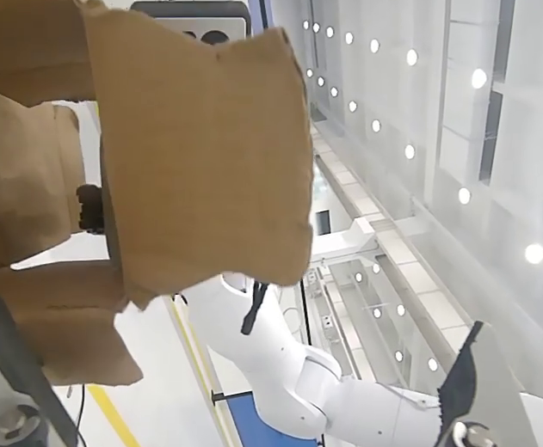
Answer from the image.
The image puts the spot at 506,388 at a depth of 0.09 m.
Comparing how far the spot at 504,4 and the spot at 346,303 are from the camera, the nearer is the spot at 504,4.
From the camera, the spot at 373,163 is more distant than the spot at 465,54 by 2.16 m.
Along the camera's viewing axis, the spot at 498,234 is 5.51 m out.
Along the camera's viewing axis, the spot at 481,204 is 5.72 m out.
